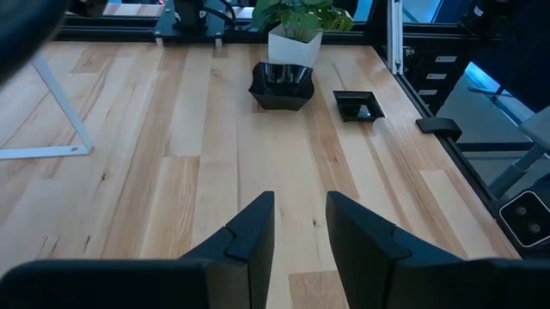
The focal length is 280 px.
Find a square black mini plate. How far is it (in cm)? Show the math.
Position in the image: (359, 108)
Edge pixels: (338, 106), (379, 106)
Size in the image = 379 - 338 = 41 px
Actual size ~ 6.0 cm
Depth = focal length * actual size / size in the image = 280 * 6.0 / 41 = 41.0 cm
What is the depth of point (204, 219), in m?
0.277
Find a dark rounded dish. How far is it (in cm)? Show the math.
Position in the image: (281, 89)
Edge pixels: (252, 84), (314, 89)
Size in the image = sqrt((314 - 252)**2 + (89 - 84)**2) = 62 px
Actual size ~ 8.9 cm
Depth = focal length * actual size / size in the image = 280 * 8.9 / 62 = 40.2 cm
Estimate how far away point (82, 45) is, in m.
0.499
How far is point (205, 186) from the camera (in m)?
0.304
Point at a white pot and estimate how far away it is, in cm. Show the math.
Position in the image: (289, 51)
Edge pixels: (268, 42), (319, 50)
Size in the image = sqrt((319 - 268)**2 + (50 - 42)**2) = 52 px
Actual size ~ 8.4 cm
Depth = focal length * actual size / size in the image = 280 * 8.4 / 52 = 45.2 cm
